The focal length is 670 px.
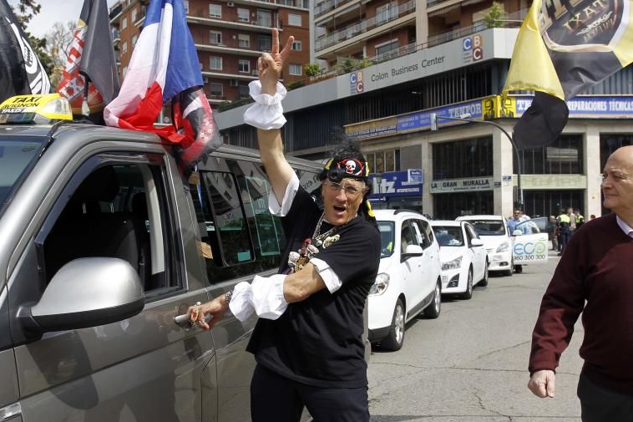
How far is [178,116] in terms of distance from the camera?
340 cm

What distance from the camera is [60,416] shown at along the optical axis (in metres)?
2.01

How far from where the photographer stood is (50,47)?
21544mm

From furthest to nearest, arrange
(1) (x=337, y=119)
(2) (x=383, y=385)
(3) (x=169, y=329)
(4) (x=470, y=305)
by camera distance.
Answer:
(1) (x=337, y=119), (4) (x=470, y=305), (2) (x=383, y=385), (3) (x=169, y=329)

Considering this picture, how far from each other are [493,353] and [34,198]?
731 centimetres

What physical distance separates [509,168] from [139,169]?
37.6 meters

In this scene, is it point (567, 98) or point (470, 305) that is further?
point (470, 305)

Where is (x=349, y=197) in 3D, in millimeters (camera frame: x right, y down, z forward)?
(142, -58, 2912)

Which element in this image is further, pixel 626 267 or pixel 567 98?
pixel 567 98

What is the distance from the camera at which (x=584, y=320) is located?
3187 millimetres

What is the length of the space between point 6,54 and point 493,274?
1736 cm

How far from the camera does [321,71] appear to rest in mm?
55771

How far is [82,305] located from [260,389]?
3.82ft

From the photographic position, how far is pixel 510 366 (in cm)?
770

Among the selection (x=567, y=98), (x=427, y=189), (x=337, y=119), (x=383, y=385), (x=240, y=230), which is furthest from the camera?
(x=337, y=119)

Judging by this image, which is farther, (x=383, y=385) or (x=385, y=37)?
(x=385, y=37)

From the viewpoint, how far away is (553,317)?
3.15 meters

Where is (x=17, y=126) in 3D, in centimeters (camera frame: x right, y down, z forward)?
(-124, -35, 271)

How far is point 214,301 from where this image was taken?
2.79m

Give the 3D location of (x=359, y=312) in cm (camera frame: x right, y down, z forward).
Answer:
(19, 44, 292)

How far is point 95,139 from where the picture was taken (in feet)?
8.34

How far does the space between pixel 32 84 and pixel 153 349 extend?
2.60 metres

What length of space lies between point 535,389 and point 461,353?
18.6ft
